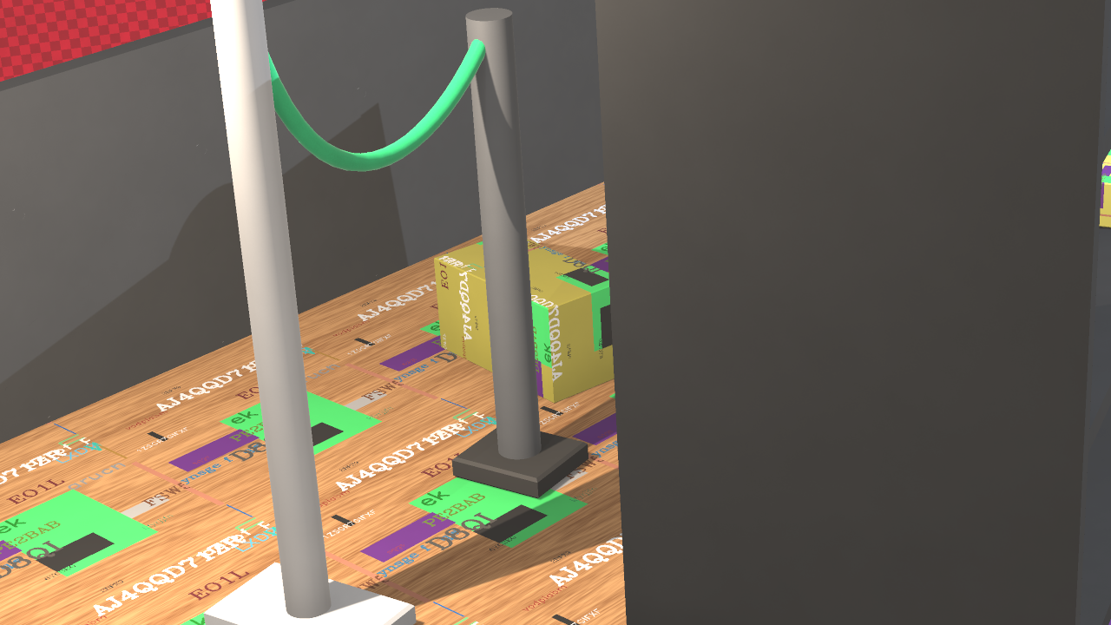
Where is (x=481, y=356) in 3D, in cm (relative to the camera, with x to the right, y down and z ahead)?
(-5.4, 3.2, 156.4)

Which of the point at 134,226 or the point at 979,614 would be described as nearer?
the point at 979,614

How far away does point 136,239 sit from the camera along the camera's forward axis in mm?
1632

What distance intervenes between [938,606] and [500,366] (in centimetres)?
36.4

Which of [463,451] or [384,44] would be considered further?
[384,44]

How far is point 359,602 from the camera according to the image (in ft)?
4.100

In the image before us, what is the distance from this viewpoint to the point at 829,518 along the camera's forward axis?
1134mm

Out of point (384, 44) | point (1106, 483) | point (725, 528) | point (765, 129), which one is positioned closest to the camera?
point (765, 129)

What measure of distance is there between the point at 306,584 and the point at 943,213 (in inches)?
16.94

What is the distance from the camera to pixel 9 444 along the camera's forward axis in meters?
1.499

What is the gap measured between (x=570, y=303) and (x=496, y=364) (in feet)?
0.417

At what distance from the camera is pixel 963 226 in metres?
1.037

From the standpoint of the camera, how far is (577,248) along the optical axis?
1769mm

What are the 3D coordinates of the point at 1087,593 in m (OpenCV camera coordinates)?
(0.301, 0.159, 1.218)

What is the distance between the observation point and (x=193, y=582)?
131.1cm

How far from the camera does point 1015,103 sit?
1002 mm

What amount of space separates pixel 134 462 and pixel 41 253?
202mm
